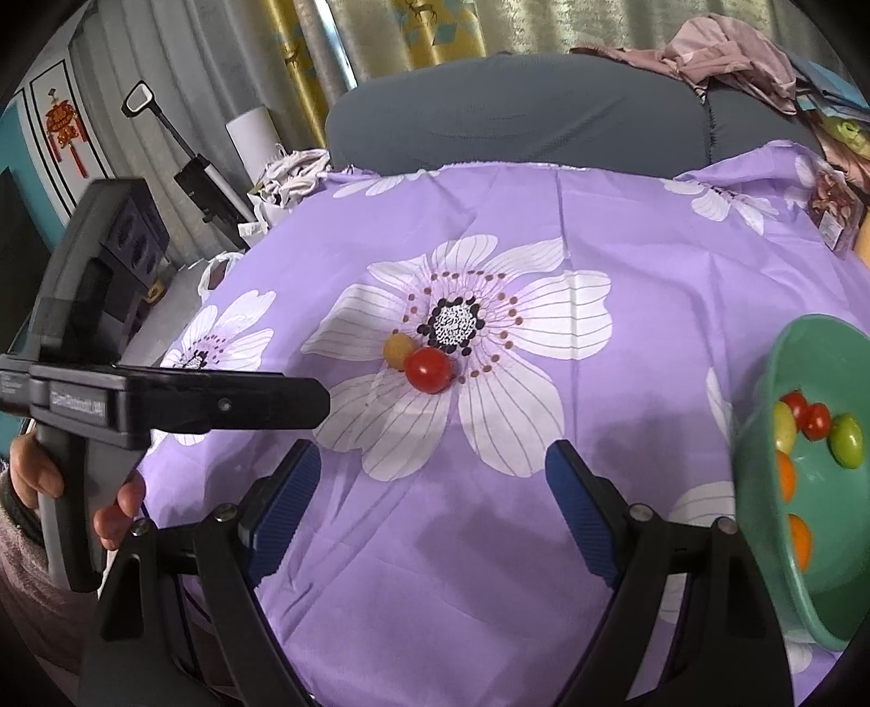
Operator: Which side of the frame should the arm head for if it wants to touch the purple flowered cloth at (611, 312): right or left?
Robot: right
Operator: Would turning the camera right reduce the error in centring the purple flowered cloth at (611, 312)?
Robot: yes
